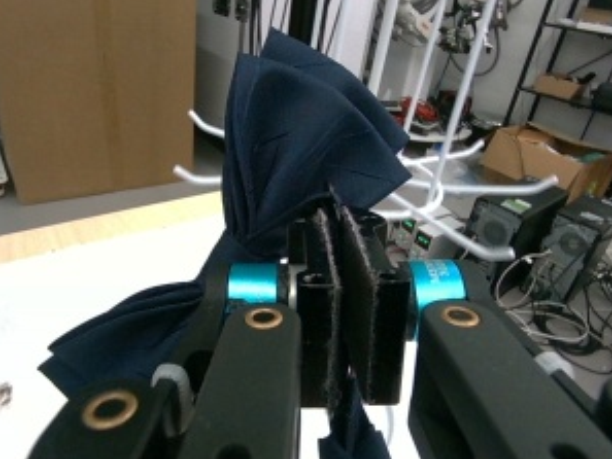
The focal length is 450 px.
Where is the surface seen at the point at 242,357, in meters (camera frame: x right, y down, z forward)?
(-0.009, 0.018, 0.062)

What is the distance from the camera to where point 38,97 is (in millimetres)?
1662

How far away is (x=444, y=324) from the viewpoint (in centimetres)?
6.9

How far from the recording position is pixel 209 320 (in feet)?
0.252

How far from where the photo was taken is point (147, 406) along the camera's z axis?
0.053 metres

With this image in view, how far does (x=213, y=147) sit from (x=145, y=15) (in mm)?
903

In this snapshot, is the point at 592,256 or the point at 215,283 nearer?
the point at 215,283

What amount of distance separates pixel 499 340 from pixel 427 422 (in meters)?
0.019

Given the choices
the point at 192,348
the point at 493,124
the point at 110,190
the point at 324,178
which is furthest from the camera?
the point at 493,124

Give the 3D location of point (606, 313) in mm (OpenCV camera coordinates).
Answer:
(1107, 312, 1691)

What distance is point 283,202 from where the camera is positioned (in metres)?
0.135

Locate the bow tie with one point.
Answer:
[303,138]

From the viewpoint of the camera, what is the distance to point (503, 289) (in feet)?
5.431

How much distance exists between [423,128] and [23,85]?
2249 millimetres

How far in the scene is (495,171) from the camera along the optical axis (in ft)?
8.656

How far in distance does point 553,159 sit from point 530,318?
3.661ft

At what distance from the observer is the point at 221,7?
219.8 cm

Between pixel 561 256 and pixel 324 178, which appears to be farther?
pixel 561 256
